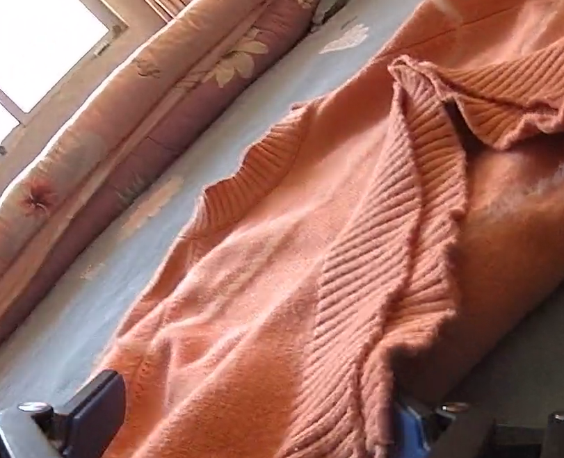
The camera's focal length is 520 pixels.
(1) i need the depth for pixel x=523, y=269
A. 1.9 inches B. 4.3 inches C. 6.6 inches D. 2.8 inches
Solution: C. 6.6 inches
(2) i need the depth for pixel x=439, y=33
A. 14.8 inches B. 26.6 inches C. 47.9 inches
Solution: A. 14.8 inches
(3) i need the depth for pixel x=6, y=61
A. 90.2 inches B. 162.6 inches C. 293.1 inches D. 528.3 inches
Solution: A. 90.2 inches
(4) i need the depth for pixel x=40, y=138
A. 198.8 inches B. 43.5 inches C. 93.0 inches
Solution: C. 93.0 inches
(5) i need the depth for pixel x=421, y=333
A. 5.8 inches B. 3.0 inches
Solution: A. 5.8 inches
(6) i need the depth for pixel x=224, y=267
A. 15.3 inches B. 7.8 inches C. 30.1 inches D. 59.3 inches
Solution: A. 15.3 inches
